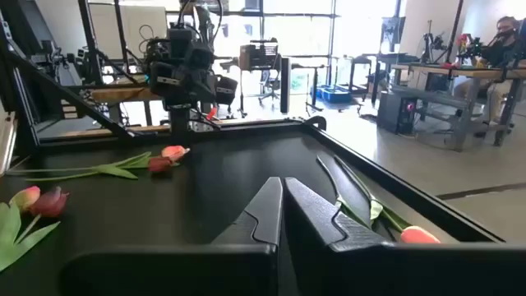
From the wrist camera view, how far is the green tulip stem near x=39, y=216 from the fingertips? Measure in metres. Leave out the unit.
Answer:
0.44
